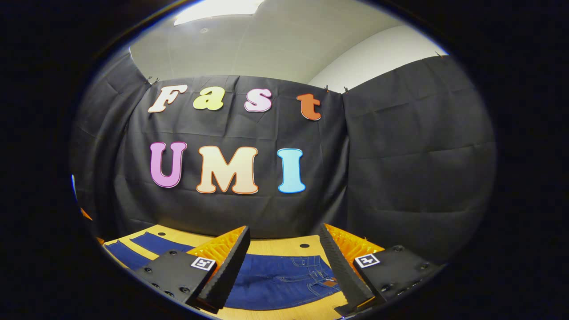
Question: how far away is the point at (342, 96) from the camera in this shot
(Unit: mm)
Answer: The camera is 1032 millimetres from the point at (342, 96).

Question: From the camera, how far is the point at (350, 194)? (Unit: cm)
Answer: About 92.8 centimetres.

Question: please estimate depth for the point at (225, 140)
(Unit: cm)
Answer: 68.4 centimetres from the camera.

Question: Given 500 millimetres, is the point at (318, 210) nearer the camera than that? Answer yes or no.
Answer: no

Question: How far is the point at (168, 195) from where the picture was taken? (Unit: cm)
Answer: Around 54.7 centimetres.

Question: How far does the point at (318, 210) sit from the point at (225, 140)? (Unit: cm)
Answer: About 73.3 centimetres, straight-line.

